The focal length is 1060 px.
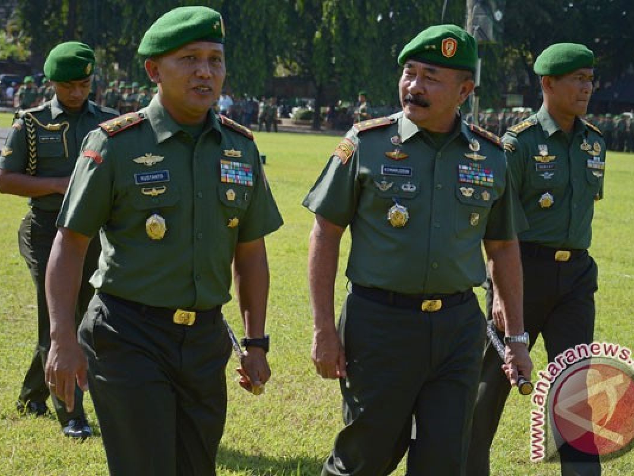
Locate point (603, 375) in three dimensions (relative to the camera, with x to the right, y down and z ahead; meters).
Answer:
(1.57, 0.75, 5.82)

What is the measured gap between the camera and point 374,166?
163 inches

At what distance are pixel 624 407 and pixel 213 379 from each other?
307 cm

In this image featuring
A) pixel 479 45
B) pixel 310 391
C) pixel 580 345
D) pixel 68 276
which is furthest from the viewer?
pixel 479 45

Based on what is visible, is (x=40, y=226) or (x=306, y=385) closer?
(x=40, y=226)

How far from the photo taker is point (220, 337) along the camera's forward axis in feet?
12.7

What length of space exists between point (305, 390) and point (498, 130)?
40.6m

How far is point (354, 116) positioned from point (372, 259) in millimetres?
46220

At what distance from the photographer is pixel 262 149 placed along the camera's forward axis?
108 feet

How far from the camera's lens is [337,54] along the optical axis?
5185 centimetres

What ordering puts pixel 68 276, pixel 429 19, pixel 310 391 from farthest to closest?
pixel 429 19
pixel 310 391
pixel 68 276

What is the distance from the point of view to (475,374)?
13.6ft

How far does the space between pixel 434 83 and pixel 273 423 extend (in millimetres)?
2763

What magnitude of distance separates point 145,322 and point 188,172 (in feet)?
1.80

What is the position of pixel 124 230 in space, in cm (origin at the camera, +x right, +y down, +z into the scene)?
(-67, -3, 371)

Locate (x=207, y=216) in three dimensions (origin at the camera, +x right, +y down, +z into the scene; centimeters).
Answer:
(-39, -8, 378)

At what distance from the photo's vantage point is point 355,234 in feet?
13.9

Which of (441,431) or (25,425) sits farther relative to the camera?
(25,425)

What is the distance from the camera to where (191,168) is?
12.4 feet

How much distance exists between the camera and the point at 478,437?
5.23 meters

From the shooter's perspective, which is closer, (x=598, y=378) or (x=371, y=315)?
(x=371, y=315)

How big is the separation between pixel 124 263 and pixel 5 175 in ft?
7.85

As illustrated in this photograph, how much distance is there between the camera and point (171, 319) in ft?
12.2
